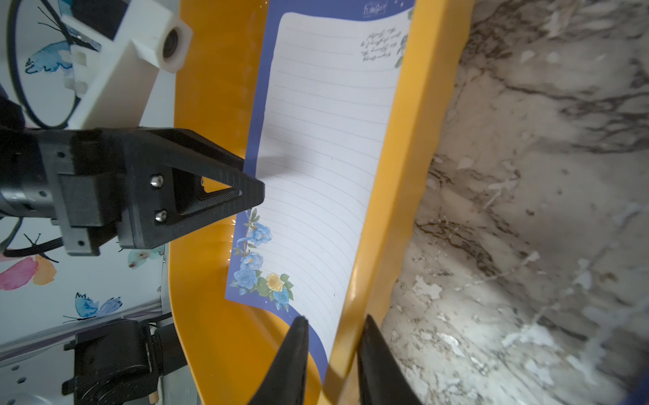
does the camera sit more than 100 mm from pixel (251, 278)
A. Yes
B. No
A. Yes
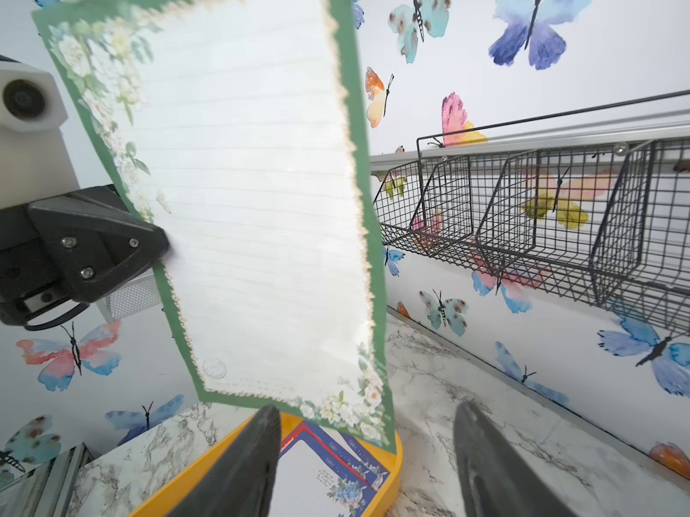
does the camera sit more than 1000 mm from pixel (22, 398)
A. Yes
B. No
B. No
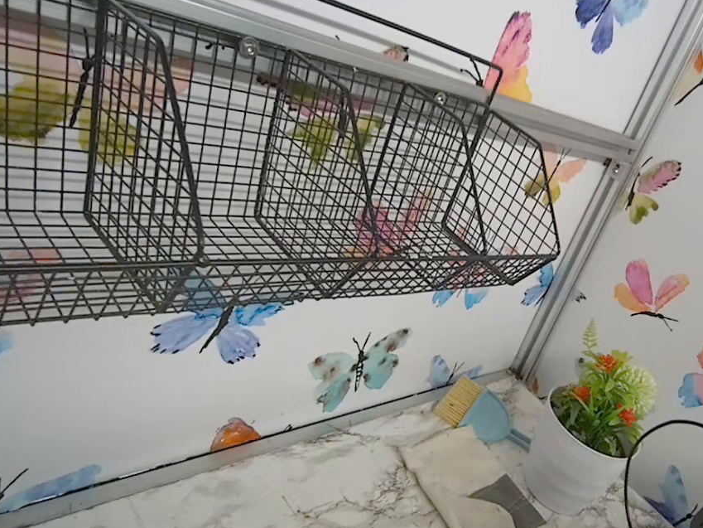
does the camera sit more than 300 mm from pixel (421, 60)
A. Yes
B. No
A. Yes
